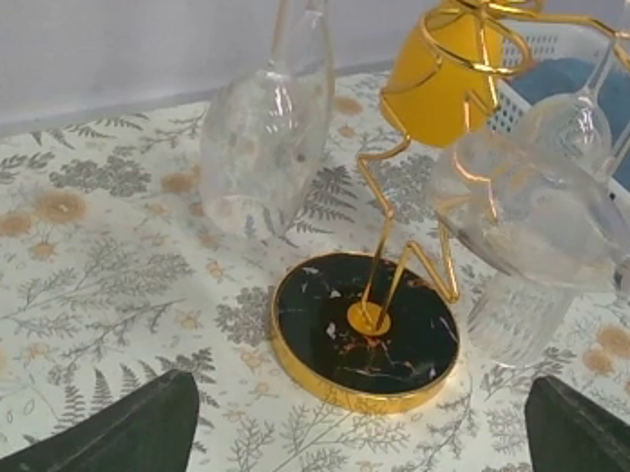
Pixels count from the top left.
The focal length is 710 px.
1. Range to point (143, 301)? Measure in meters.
0.558
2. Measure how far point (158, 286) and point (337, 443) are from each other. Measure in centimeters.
19.3
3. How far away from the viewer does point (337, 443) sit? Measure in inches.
19.3
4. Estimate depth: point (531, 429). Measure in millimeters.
139
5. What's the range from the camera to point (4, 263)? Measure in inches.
22.0
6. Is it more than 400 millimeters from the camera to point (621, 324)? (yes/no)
yes
